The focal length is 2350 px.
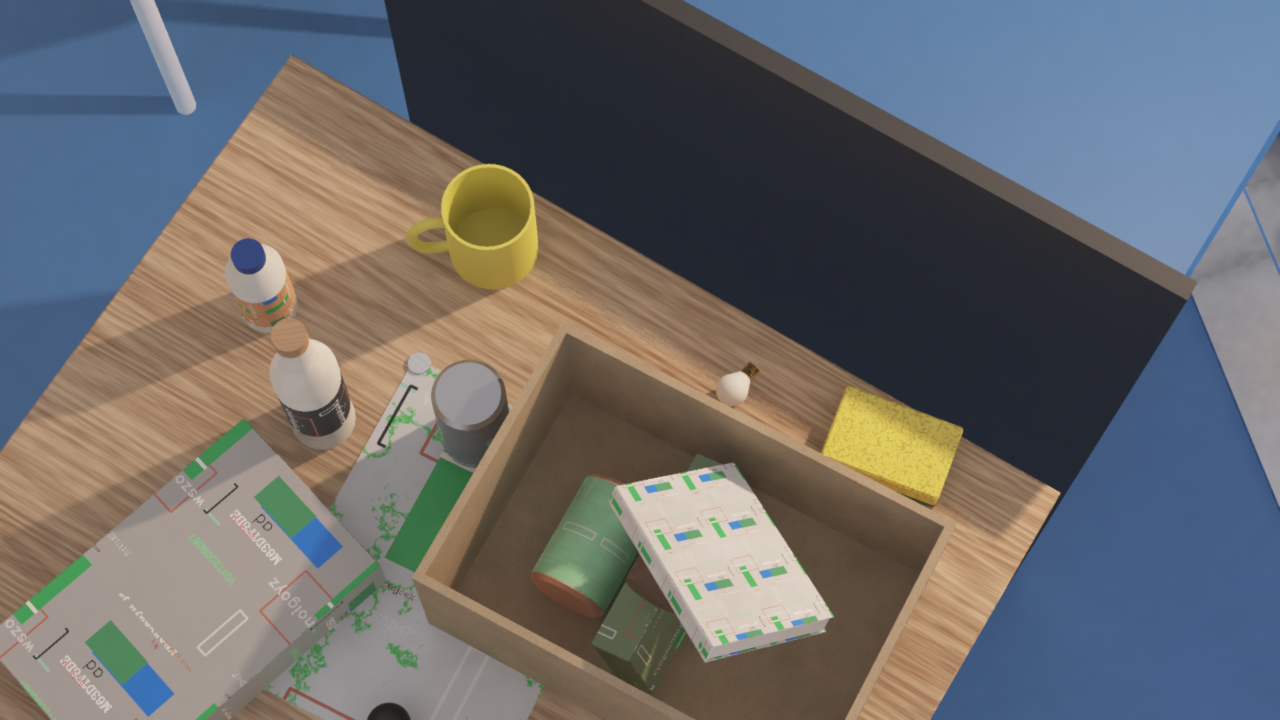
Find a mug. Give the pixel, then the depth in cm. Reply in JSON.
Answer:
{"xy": [485, 227], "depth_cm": 224.9}

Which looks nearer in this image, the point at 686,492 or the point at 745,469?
the point at 686,492

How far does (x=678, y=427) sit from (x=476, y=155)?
0.74 m

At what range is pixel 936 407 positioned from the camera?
262.1cm

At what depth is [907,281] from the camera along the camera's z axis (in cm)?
235.9

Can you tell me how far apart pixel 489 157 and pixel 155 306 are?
612 mm

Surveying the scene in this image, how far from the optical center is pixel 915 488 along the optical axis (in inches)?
84.18

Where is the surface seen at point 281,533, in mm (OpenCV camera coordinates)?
(-319, 154, 2091)

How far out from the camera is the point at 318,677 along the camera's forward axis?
2.11 metres

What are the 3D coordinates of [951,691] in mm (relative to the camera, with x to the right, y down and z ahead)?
(397, 423, 2995)

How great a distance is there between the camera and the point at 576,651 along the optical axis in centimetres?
211.3

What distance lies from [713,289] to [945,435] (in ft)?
1.95

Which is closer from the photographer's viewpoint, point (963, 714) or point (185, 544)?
point (185, 544)

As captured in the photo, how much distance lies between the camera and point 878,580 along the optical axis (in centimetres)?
213.5

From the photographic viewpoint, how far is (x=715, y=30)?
6.999ft

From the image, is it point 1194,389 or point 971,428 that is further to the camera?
point 1194,389

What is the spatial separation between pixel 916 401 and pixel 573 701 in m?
0.70

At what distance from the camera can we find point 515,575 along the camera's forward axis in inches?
84.09
